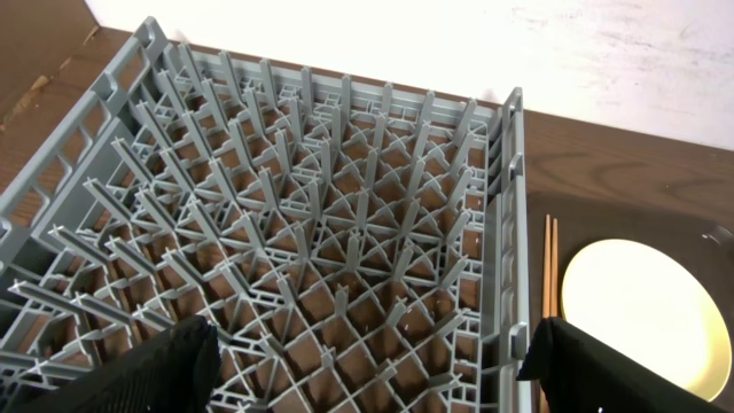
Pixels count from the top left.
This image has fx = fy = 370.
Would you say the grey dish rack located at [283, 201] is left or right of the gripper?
Left
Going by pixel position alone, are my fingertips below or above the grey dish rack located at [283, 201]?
Below
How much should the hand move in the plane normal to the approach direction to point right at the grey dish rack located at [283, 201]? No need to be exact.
0.11 metres to the left, 0.12 metres down
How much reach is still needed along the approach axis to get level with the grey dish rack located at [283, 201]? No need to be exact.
0.34 metres
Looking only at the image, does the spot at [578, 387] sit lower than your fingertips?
Yes
